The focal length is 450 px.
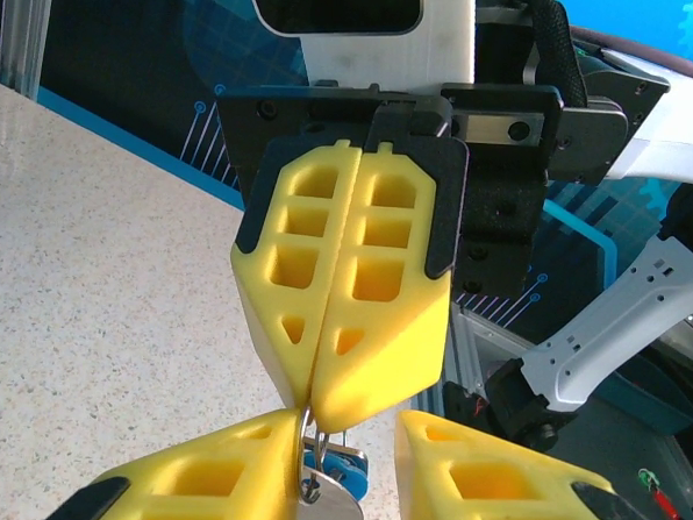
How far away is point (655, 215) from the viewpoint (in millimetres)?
714

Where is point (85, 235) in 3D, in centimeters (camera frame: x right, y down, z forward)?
(-29.4, -2.8, 50.5)

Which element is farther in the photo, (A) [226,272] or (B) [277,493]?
(A) [226,272]

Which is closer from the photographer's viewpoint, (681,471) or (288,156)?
(288,156)

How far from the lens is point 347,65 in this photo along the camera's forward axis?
138mm

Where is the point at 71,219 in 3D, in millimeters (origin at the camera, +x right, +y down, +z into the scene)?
(-315, -47, 512)

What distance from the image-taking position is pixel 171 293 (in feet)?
1.666

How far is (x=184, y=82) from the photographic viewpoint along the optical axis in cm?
66.5

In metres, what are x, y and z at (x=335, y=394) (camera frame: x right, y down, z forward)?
(-0.002, 0.026, 0.086)

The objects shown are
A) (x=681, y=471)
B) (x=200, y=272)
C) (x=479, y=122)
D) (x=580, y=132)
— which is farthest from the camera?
(x=681, y=471)

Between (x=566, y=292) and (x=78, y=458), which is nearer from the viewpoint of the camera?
(x=78, y=458)

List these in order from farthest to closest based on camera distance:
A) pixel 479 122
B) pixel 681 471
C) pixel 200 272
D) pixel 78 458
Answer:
pixel 681 471 > pixel 200 272 > pixel 78 458 > pixel 479 122

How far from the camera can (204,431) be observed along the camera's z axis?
40.9 cm

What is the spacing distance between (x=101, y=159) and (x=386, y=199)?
0.624 meters

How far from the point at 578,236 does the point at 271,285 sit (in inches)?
29.72

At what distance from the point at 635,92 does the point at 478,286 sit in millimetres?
135

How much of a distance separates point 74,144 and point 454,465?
0.691 metres

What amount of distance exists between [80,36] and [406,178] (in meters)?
0.730

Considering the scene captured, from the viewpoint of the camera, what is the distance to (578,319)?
45.5 centimetres

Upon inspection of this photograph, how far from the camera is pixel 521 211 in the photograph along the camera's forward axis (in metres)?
0.141

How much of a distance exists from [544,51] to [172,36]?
59.6 centimetres

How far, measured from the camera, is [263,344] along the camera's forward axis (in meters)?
0.098

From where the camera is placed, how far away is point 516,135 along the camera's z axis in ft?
0.441
